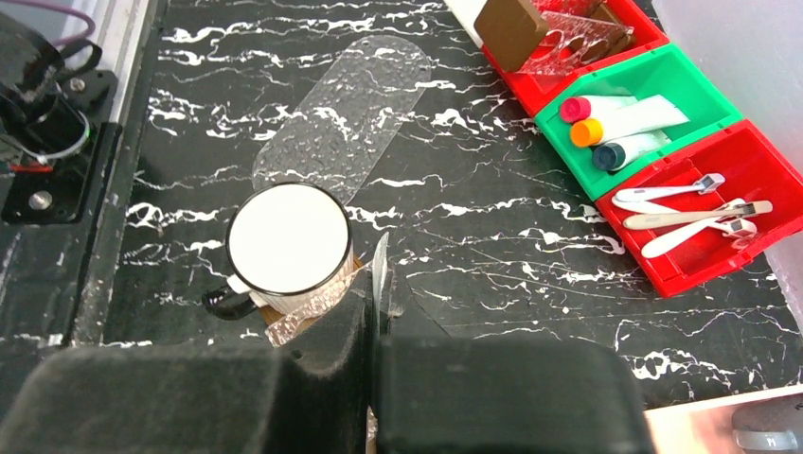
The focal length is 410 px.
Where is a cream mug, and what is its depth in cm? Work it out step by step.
Pixel: (288, 235)
Endpoints: (226, 279), (345, 212)
Size in pixels = √((345 - 226)² + (279 - 212)²) = 137 px
Real size ≈ 9.7 cm
Distance = focal length · real size / size in pixels = 410 · 9.7 / 137 = 29.0 cm
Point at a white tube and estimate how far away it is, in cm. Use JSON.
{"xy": [653, 113], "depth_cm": 46.5}
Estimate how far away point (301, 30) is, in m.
0.541
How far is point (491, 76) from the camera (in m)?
0.536
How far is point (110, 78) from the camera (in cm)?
48.2
